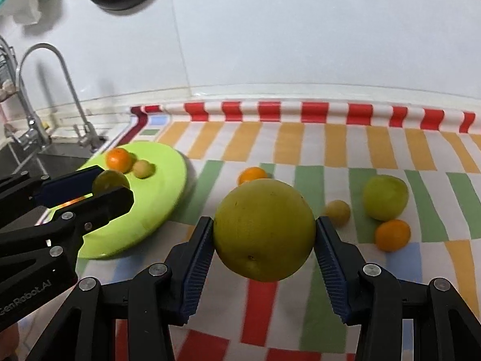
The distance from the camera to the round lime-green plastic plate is 29.8 centimeters.
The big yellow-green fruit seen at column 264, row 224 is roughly 4.6 centimeters across.
